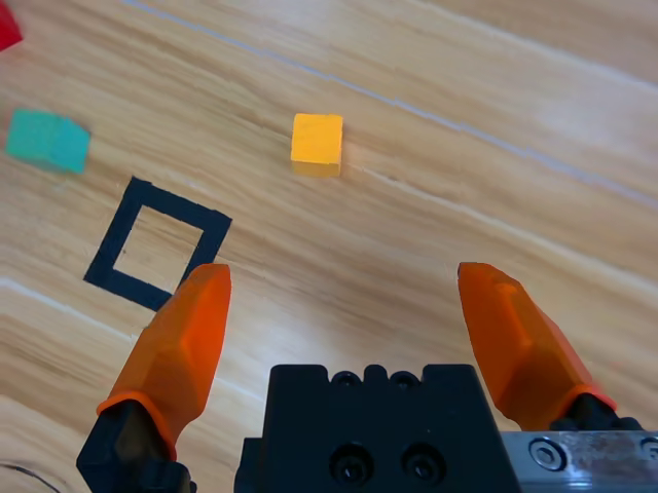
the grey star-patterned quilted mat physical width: grey star-patterned quilted mat not visible
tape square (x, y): <158, 242>
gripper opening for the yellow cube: 0.04 metres
